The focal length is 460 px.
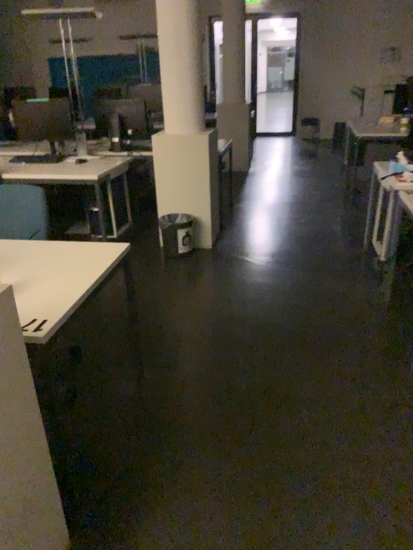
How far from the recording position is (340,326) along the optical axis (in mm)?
2742

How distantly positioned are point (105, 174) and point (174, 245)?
0.80m

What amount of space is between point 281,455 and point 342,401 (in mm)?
453

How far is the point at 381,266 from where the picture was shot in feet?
10.2

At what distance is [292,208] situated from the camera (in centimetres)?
498

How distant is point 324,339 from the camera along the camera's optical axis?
262 centimetres

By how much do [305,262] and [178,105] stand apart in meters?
1.60

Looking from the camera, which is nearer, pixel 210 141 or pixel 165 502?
pixel 165 502

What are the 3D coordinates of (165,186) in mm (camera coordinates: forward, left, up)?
(3900, 339, 697)

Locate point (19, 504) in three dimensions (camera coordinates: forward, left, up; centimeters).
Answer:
(124, 50, -64)

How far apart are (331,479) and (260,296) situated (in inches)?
60.4

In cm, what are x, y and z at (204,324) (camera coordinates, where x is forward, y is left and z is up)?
(283, 1, -34)

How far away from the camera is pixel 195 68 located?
3.58 meters

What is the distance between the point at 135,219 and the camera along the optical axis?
15.7ft

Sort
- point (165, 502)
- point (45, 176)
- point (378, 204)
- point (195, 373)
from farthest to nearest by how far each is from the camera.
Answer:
point (45, 176), point (378, 204), point (195, 373), point (165, 502)

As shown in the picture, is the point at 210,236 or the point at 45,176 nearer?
the point at 45,176

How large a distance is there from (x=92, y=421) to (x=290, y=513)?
941 millimetres

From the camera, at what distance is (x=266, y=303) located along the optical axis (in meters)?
3.05

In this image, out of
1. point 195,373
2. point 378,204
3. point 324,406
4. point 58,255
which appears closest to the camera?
point 58,255

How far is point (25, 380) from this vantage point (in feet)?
4.03

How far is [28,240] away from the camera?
7.27 ft

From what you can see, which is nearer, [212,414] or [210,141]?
[212,414]

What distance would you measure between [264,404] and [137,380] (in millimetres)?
651
